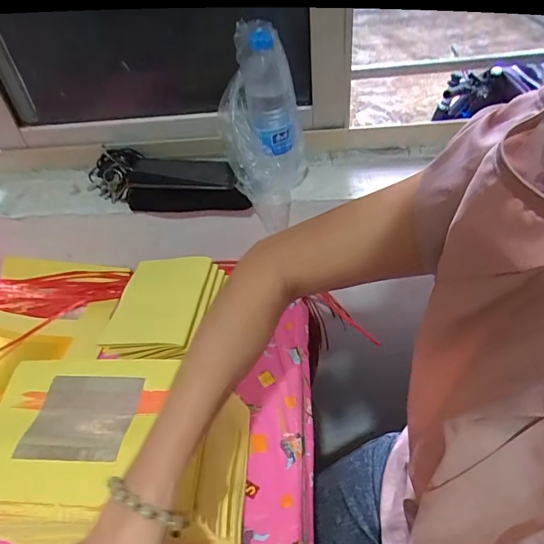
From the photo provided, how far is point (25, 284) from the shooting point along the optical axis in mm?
739

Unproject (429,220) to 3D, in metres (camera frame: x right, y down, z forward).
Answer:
(0.106, -0.034, 0.283)

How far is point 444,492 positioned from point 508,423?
97 millimetres

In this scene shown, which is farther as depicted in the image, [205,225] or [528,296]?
[205,225]

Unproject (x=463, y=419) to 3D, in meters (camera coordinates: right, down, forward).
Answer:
(0.122, 0.094, 0.267)

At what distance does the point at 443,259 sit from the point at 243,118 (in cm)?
42.4

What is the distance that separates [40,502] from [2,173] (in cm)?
64.7

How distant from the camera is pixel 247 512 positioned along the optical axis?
45.9cm

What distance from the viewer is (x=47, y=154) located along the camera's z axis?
75.3 cm

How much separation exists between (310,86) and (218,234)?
0.270 meters

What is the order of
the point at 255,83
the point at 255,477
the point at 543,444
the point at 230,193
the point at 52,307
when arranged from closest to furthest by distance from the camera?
the point at 543,444
the point at 255,477
the point at 255,83
the point at 230,193
the point at 52,307

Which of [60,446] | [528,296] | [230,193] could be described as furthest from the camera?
[230,193]

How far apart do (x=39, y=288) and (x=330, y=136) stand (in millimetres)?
559

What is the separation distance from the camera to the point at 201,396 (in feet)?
1.012

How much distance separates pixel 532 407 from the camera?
0.757 feet

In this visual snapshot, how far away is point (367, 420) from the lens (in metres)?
1.116

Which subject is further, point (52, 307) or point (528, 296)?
point (52, 307)

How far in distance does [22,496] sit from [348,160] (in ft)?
1.986

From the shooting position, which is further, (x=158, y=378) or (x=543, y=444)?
(x=158, y=378)

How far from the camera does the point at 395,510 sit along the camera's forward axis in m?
0.502

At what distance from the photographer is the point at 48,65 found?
2.581ft

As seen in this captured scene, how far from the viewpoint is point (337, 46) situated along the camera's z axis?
592 millimetres

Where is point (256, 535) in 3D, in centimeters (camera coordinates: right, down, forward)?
(-1.7, 27.7, 44.2)
